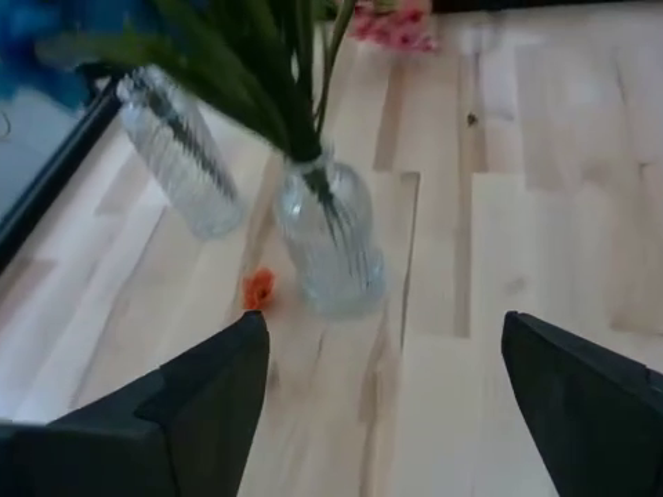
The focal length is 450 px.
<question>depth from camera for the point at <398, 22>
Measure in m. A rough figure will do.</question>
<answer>0.50m</answer>
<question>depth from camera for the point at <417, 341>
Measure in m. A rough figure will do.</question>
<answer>0.30m</answer>
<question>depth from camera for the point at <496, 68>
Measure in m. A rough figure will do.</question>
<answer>0.46m</answer>
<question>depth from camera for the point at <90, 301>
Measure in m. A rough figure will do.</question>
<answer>0.37m</answer>
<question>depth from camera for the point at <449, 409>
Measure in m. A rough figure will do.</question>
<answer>0.27m</answer>
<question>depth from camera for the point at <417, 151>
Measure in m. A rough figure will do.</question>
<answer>0.41m</answer>
